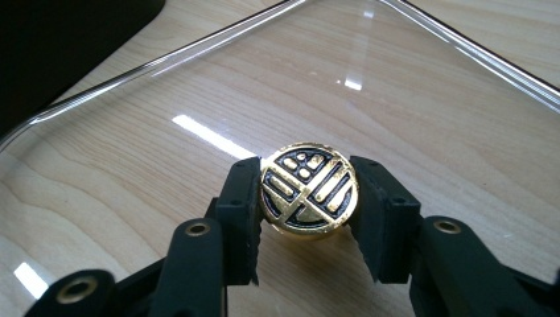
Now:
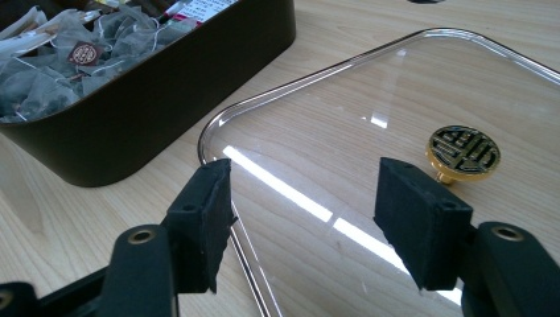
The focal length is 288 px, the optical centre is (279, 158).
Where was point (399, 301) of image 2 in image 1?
out of view
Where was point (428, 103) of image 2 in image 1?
[309, 96]
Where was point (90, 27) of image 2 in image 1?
out of view
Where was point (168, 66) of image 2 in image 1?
out of view
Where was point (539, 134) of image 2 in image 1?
[441, 137]
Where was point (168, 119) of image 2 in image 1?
out of view
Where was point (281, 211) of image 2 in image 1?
hidden
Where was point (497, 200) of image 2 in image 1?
hidden
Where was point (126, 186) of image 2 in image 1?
out of view
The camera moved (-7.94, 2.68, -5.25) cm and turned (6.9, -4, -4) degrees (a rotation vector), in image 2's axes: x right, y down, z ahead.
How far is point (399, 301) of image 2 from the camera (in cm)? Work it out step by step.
In image 1: out of view, so can't triangulate
Depth by eye ~ 13.2 cm
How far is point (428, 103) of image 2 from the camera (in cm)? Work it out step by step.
In image 1: (309, 96)
Lens distortion: small
With the camera's turn undone = (309, 96) rotated by (-6.9, 4, 4) degrees = (332, 134)
Shift in x = 332 - 428 = -96 px
Pixels from centre = 332 - 279 = 53 px
Depth = (focal length * move right - pixels from centre * move ahead) / shift = (288 * (-7.94) - 53 * (-5.25)) / (-96) = (-2286.72 - (-278.25)) / (-96) = -2008.47 / (-96) = 20.9 cm
